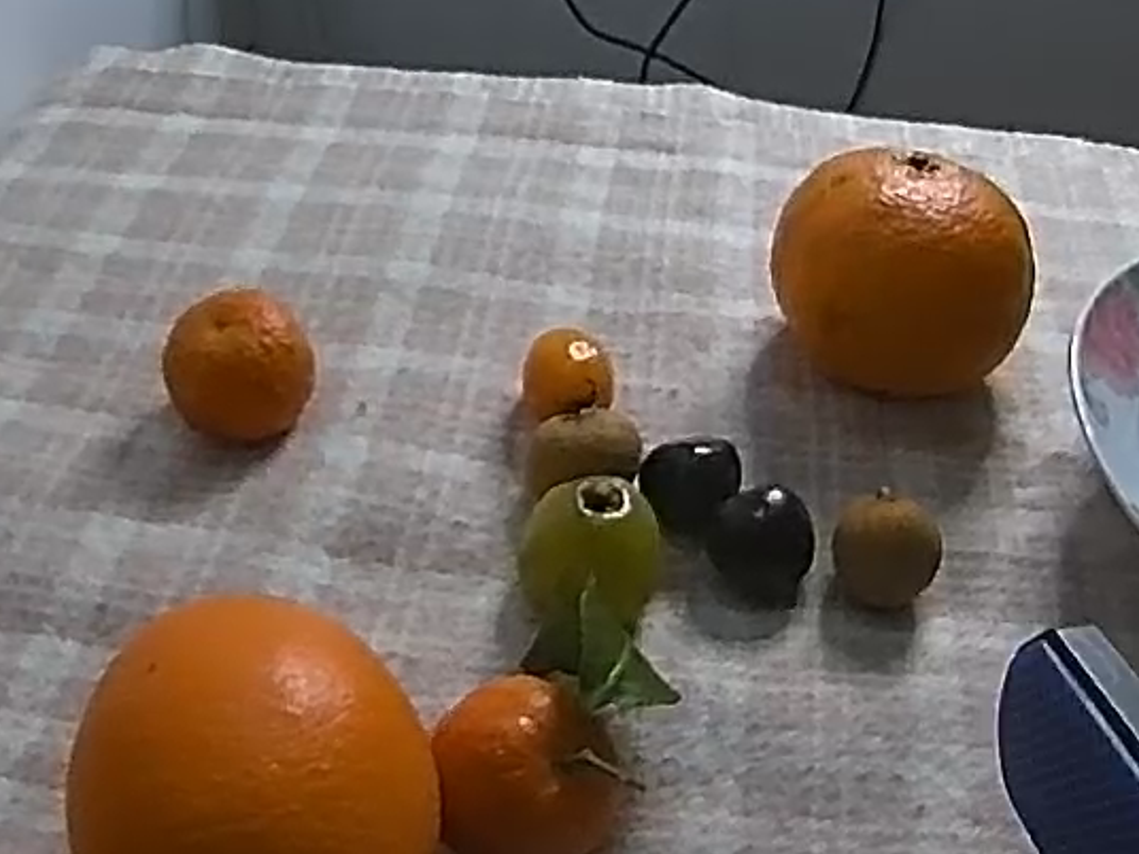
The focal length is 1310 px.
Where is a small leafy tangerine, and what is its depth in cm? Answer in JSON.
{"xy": [528, 772], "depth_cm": 22.3}
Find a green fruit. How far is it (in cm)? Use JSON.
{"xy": [591, 547], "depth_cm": 27.7}
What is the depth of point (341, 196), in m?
0.43
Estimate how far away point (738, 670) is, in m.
0.27
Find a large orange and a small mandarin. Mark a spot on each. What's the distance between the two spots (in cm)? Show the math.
Large orange: at (251, 799), depth ≈ 18.5 cm
Small mandarin: at (241, 362), depth ≈ 32.2 cm
Difference in the image plane ≈ 6.2 cm
Depth difference = 32.2 − 18.5 = 13.7 cm
Total distance = √(difference in the image plane² + depth difference²) = √(6.2² + 13.7²) = 15.0 cm
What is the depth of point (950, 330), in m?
0.32
